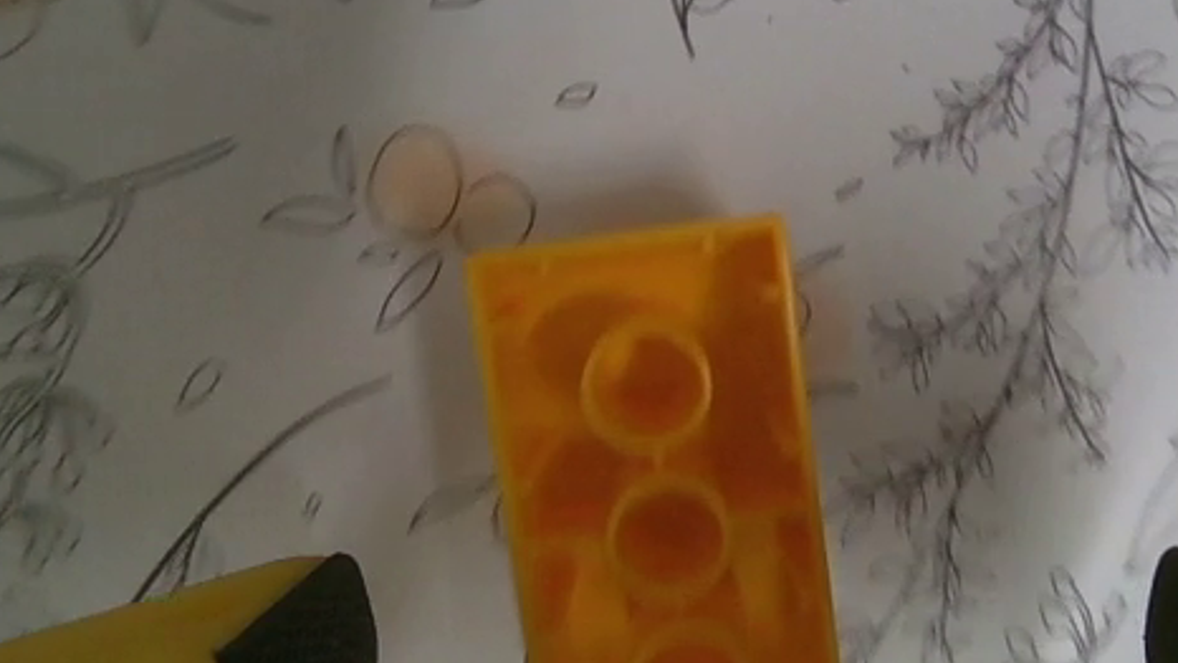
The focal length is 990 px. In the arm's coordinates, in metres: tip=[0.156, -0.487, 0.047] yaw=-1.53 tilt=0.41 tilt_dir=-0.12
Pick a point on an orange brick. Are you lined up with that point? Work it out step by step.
Orange brick: at (661, 527)
Where the gripper would land: (751, 565)
Error right in the image ≈ -0.010 m
Error up in the image ≈ 0.004 m
Image right, in the arm's axes = (cos(yaw), sin(yaw)) = (cos(-1.53), sin(-1.53)) = (0.041, -0.999)
Image up, in the arm's axes = (-sin(yaw), cos(yaw)) = (0.999, 0.041)
Move = error right * image right + error up * image up = -0.010 * (0.041, -0.999) + 0.004 * (0.999, 0.041) = (0.004, 0.010) m
Goal = tip + move = (0.156, -0.487) + (0.004, 0.010) = (0.160, -0.477) m
Length of the move = sqrt(0.004^2 + 0.010^2) = 0.011 m
Lined up (within 0.02 m)? 0.011 < 0.02, so yes
